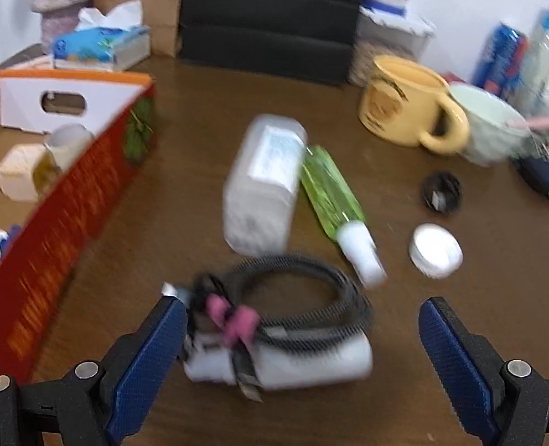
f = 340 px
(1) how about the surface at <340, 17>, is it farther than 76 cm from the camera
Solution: no
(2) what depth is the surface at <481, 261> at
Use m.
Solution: about 0.251 m
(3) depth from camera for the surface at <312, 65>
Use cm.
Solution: about 43.7 cm
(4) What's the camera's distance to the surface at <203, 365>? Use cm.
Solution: about 15.5 cm
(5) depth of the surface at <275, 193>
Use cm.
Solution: about 18.9 cm
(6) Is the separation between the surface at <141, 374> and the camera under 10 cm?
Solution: yes
